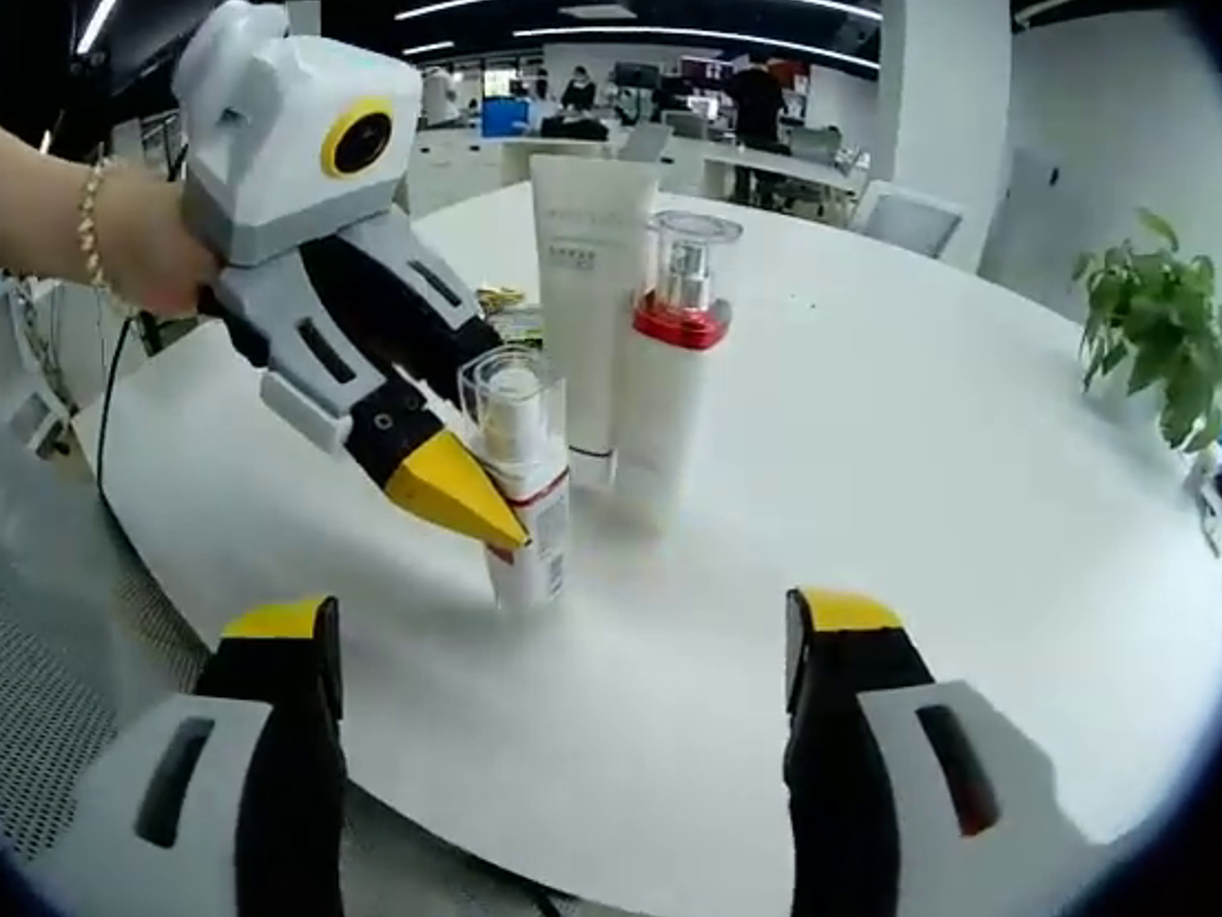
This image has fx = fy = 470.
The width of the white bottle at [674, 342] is 0.042m.
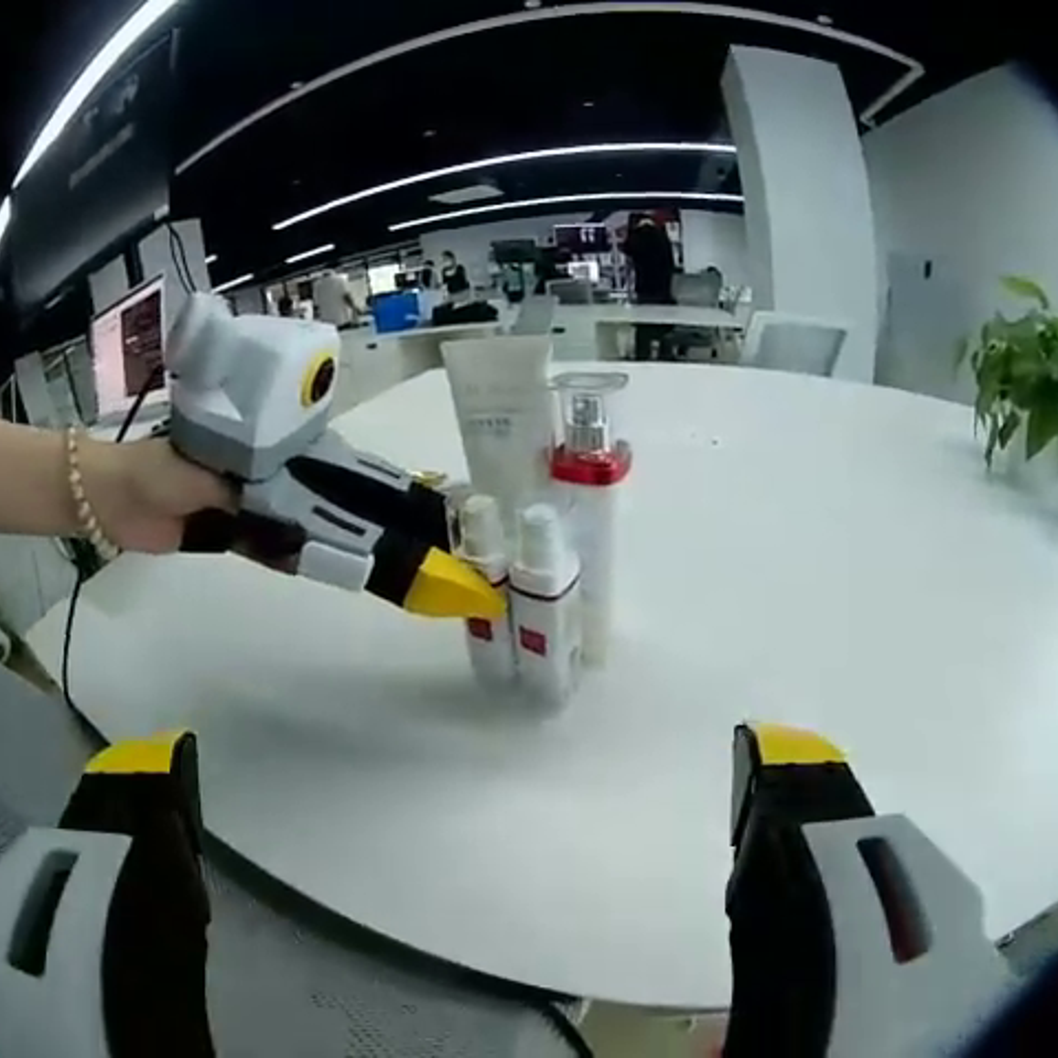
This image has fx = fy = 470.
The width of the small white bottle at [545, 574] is 0.032m.
